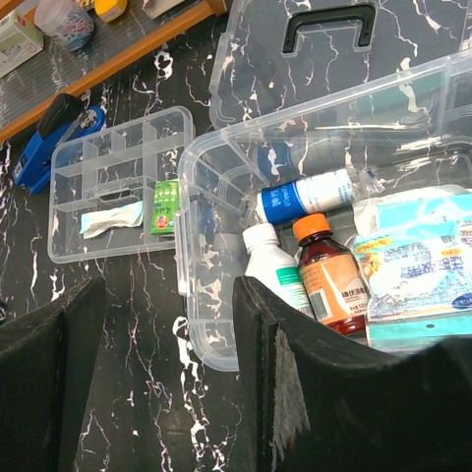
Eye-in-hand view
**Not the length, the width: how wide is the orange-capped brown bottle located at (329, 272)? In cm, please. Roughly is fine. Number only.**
4

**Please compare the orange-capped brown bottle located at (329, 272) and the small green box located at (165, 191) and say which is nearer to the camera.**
orange-capped brown bottle

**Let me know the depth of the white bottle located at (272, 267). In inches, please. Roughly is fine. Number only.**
13

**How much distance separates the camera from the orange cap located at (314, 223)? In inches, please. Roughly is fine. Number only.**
13

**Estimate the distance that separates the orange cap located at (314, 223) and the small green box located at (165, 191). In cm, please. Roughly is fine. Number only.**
16

